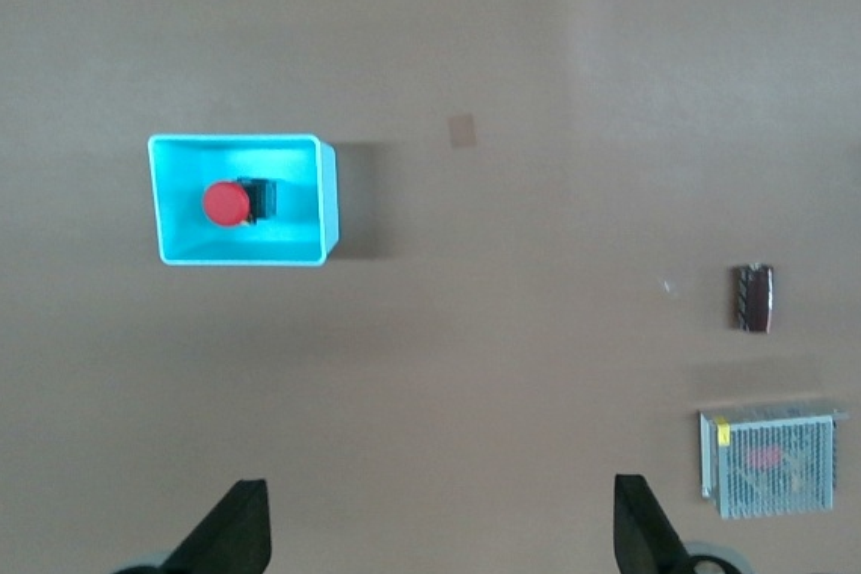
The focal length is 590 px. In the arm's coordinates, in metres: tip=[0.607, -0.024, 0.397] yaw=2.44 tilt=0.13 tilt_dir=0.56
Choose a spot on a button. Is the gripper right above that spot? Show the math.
Button: pixel (225, 206)
Where the gripper would land: (487, 246)
Gap right in the image ≈ -0.212 m
Gap up in the image ≈ 0.051 m
Image right, in the arm's axes = (cos(yaw), sin(yaw)) = (cos(2.44), sin(2.44)) = (-0.764, 0.645)
Image up, in the arm's axes = (-sin(yaw), cos(yaw)) = (-0.645, -0.764)
Move = gap right × image right + gap up × image up = -0.212 × (-0.764, 0.645) + 0.051 × (-0.645, -0.764) = (0.129, -0.176) m
New position = tip + move = (0.607, -0.024) + (0.129, -0.176) = (0.736, -0.200) m
Length of the move = √(0.129² + (-0.176)²) = 0.218 m
Lined up (within 0.02 m)? 0.218 ≥ 0.02, so no
